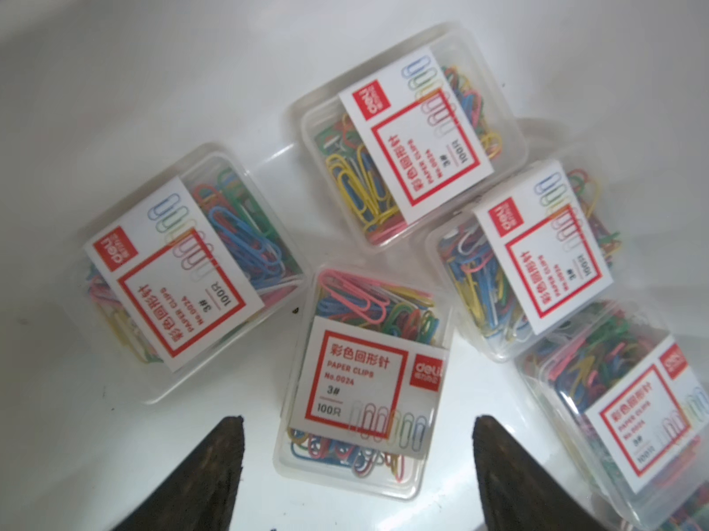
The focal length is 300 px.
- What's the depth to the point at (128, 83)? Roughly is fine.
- ~0.12 meters
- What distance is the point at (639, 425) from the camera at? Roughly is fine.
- ~0.11 meters
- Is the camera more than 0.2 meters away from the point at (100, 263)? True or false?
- false
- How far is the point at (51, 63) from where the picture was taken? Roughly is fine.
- ~0.12 meters
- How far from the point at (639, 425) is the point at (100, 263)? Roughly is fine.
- ~0.19 meters
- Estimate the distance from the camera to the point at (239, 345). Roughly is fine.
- ~0.12 meters
